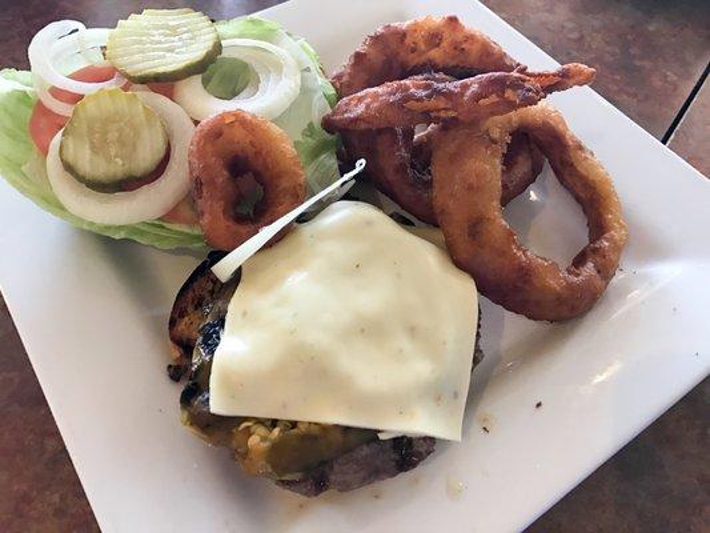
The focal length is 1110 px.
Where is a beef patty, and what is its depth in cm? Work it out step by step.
Position in the image: (261, 436)
Edge pixels: (171, 327), (368, 484)
Size in the image = sqrt((368 - 171)^2 + (484 - 327)^2) = 252 px
Real size ≈ 8.6 cm
Distance = focal length * real size / size in the image = 1110 * 8.6 / 252 = 37.9 cm
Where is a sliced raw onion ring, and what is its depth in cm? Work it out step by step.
Position in the image: (132, 199)
Edge pixels: (68, 209), (193, 129)
Size in the image = sqrt((193 - 68)^2 + (209 - 129)^2) = 148 px
Real size ≈ 5.8 cm
Distance = focal length * real size / size in the image = 1110 * 5.8 / 148 = 43.5 cm
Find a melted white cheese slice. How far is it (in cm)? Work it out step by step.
Position in the image: (351, 329)
Edge pixels: (223, 335), (476, 327)
Size in the image = sqrt((476 - 223)^2 + (335 - 327)^2) = 253 px
Real size ≈ 8.8 cm
Distance = focal length * real size / size in the image = 1110 * 8.8 / 253 = 38.6 cm
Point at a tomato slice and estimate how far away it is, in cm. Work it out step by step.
Position in the image: (57, 121)
Edge pixels: (49, 91), (199, 220)
Size in the image = sqrt((199 - 49)^2 + (220 - 91)^2) = 198 px
Real size ≈ 8.0 cm
Distance = focal length * real size / size in the image = 1110 * 8.0 / 198 = 44.8 cm
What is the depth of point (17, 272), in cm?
42.9
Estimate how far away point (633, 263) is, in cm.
45.3
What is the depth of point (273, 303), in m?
0.388
